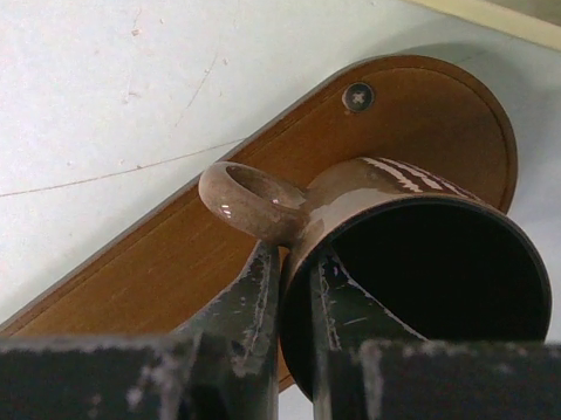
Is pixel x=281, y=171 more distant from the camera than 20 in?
No
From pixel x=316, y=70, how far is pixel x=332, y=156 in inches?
I get 1.6 in.
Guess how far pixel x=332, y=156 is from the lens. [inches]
Pixel x=332, y=156 sits about 7.8 in away.
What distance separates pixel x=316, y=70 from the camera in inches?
Approximately 8.2 in.
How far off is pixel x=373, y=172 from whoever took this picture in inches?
About 6.4 in from the camera.
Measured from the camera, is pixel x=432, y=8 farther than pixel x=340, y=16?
No
